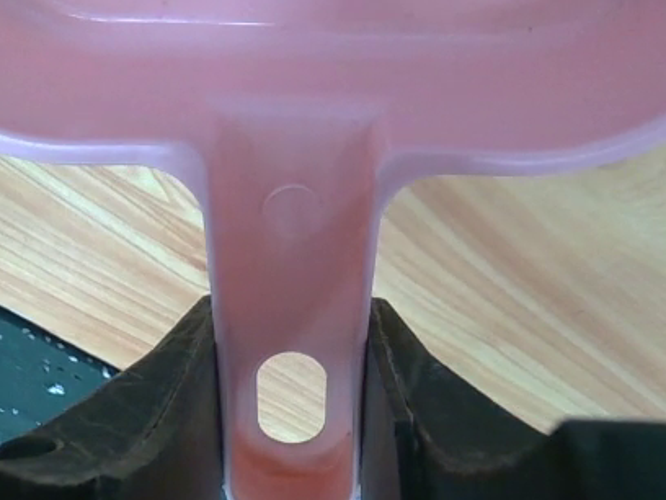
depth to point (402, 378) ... 0.098 m
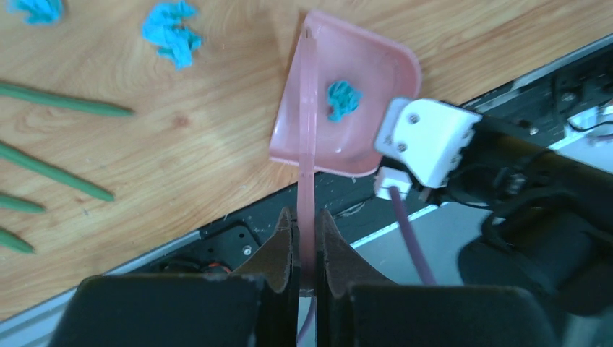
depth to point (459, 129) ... 0.207 m
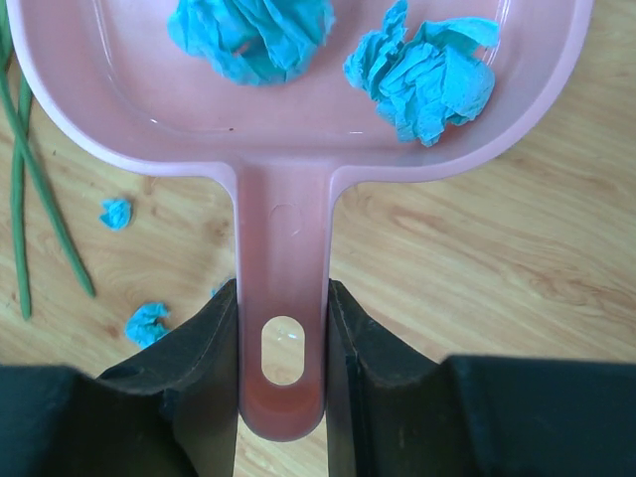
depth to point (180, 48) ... 0.122 m
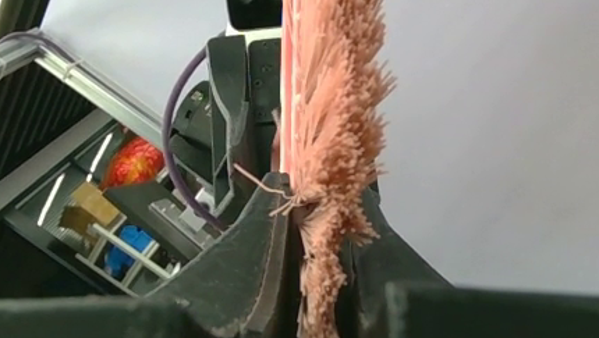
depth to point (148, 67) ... 0.821 m
